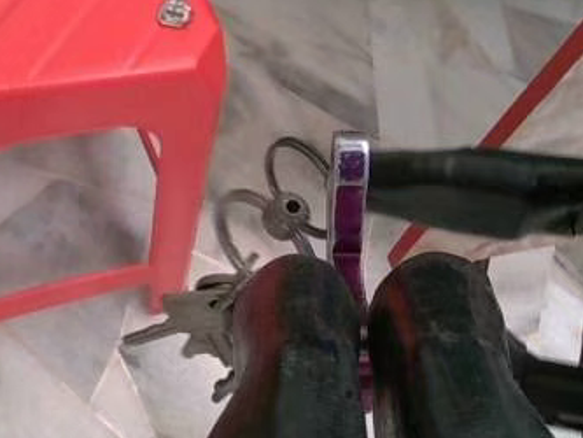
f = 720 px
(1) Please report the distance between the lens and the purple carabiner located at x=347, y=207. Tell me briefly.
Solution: The purple carabiner located at x=347, y=207 is at a depth of 0.12 m.
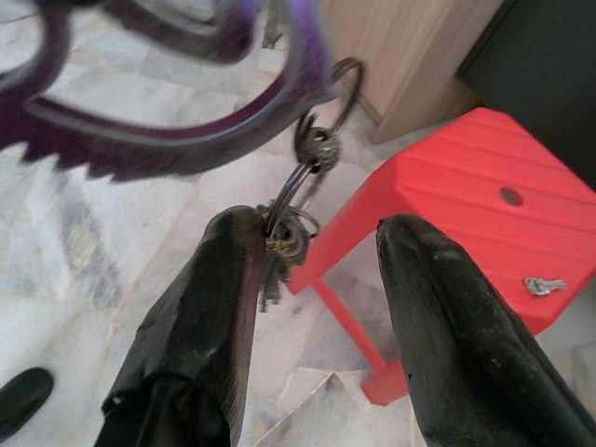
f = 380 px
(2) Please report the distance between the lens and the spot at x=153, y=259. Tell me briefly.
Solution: The spot at x=153, y=259 is at a depth of 0.80 m.
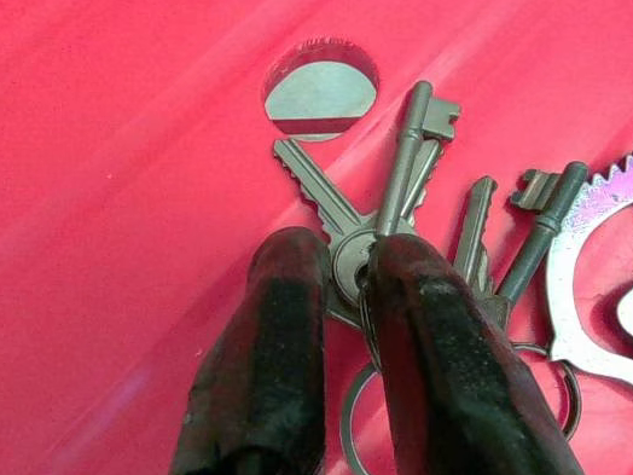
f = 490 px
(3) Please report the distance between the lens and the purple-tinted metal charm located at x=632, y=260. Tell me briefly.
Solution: The purple-tinted metal charm located at x=632, y=260 is at a depth of 0.12 m.
